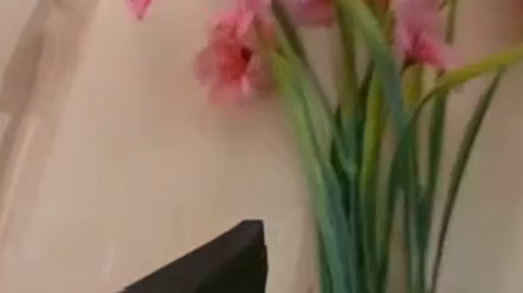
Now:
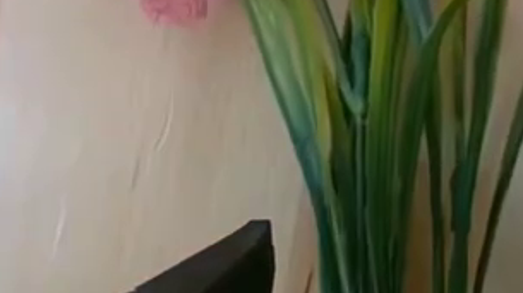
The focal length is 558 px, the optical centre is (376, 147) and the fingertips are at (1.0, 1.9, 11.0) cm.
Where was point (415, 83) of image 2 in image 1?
[398, 149]
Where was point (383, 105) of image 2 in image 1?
[373, 164]
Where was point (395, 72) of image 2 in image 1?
[380, 145]
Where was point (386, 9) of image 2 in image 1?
[373, 108]
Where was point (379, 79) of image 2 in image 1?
[371, 148]
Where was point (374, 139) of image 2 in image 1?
[365, 190]
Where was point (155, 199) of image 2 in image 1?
[190, 239]
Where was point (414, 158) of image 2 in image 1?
[394, 199]
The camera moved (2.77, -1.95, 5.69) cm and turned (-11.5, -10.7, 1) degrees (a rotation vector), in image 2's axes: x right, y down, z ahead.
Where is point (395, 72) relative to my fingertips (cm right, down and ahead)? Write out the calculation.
In image 1: (380, 145)
Lens distortion: small
Without the rotation = (380, 145) rotated by (11.5, 10.7, -1) degrees = (486, 29)
Parallax in x = 486 - 395 = 91 px
Pixels from centre = 486 - 376 = 110 px
Depth = (focal length * move right - pixels from centre * move ahead) / parallax = (558 * 2.77 - 110 * 5.69) / 91 = (1545.66 - 625.9) / 91 = 919.76 / 91 = 10.1 cm
Right of the camera = (x - centre x) * depth / focal length = (395 - 376) * 10.1 / 558 = 0.3 cm
Down from the camera = (y - centre y) * depth / focal length = (72 - 147) * 10.1 / 558 = -1.4 cm
Offset = (right, down, depth) - fingertips = (0.3, -1.4, 10.1) - (1.0, 1.9, 11.0) = (-0.7, -3.3, -0.9) cm
Would the fingertips close on that exact spot? no
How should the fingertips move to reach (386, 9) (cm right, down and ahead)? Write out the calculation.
In image 1: (373, 108)
Lens distortion: small
Without the rotation = (373, 108) rotated by (11.5, 10.7, -1) degrees = (479, -11)
Parallax in x = 479 - 386 = 93 px
Pixels from centre = 479 - 376 = 103 px
Depth = (focal length * move right - pixels from centre * move ahead) / parallax = (558 * 2.77 - 103 * 5.69) / 93 = (1545.66 - 586.07) / 93 = 959.59 / 93 = 10.3 cm
Right of the camera = (x - centre x) * depth / focal length = (386 - 376) * 10.3 / 558 = 0.2 cm
Down from the camera = (y - centre y) * depth / focal length = (9 - 147) * 10.3 / 558 = -2.5 cm
Offset = (right, down, depth) - fingertips = (0.2, -2.5, 10.3) - (1.0, 1.9, 11.0) = (-0.8, -4.4, -0.7) cm
Would the fingertips close on that exact spot? no
